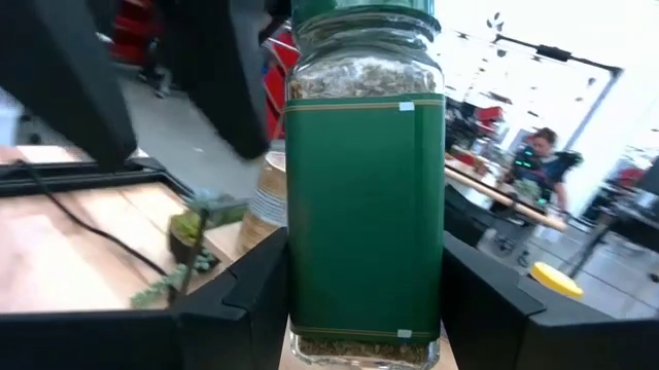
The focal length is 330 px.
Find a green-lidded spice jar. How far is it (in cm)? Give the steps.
Pixel: (367, 185)
Opposite edges: (287, 185), (444, 185)
Span in the image = 444 - 287 = 157 px
True span ~ 4.0 cm
Distance = focal length * true span / span in the image = 330 * 4.0 / 157 = 8.4 cm
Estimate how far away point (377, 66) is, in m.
0.080
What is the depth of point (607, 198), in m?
3.447
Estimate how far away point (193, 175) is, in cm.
250.7
